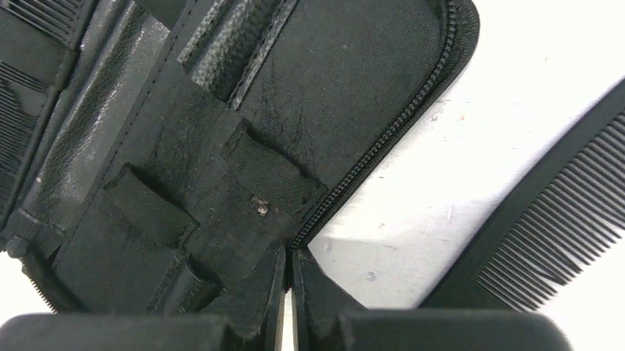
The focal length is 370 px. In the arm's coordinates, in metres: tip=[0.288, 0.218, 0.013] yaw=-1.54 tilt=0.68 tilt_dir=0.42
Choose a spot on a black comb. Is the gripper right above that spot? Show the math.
Black comb: at (552, 230)
Where the gripper would land: (288, 249)
Error right in the image ≈ 0.093 m
Error up in the image ≈ 0.015 m
Image right, in the arm's axes = (cos(yaw), sin(yaw)) = (cos(-1.54), sin(-1.54)) = (0.031, -1.000)
Image up, in the arm's axes = (-sin(yaw), cos(yaw)) = (1.000, 0.031)
Move = error right * image right + error up * image up = 0.093 * (0.031, -1.000) + 0.015 * (1.000, 0.031) = (0.018, -0.093) m
New position = tip + move = (0.288, 0.218) + (0.018, -0.093) = (0.306, 0.125) m
Length of the move = sqrt(0.018^2 + (-0.093)^2) = 0.095 m
Lined up (within 0.02 m)? 0.095 >= 0.02, so no
